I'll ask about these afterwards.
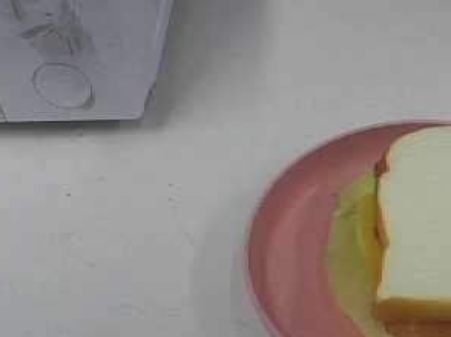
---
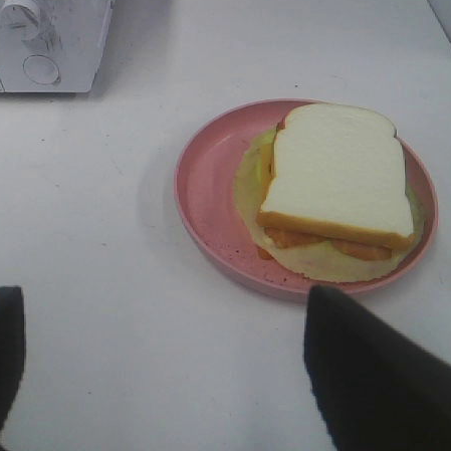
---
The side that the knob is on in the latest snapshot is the left.
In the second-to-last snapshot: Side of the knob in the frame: left.
